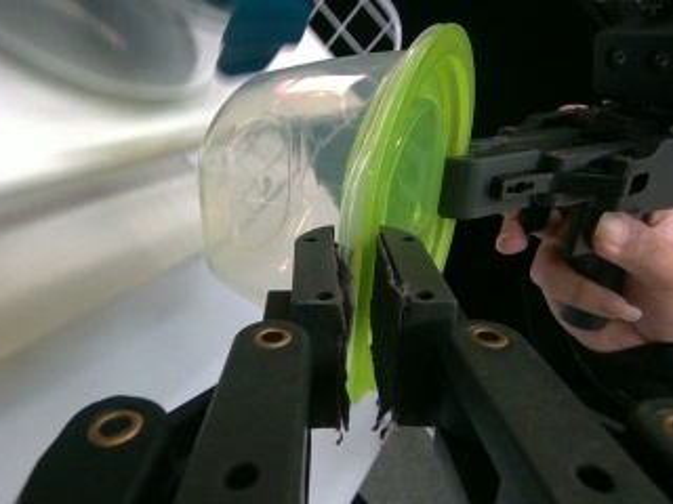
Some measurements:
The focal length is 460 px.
| farthest of pixel (522, 234) and pixel (278, 410) | pixel (522, 234) |
| 3D distance between pixel (129, 204) and pixel (59, 192) (cm) | 5.3 |
| distance from camera to pixel (59, 192) (cm) | 34.1 |
| depth reading for pixel (545, 82) (cm) | 99.1 |
| pixel (9, 368) depth value (cm) | 27.4 |
| closer to viewer pixel (72, 301) vs pixel (129, 204) | pixel (72, 301) |
| distance between pixel (522, 234) and pixel (9, 368) (cm) | 30.9 |
| straight-line distance pixel (72, 301) to pixel (545, 82) (cm) | 100.7 |
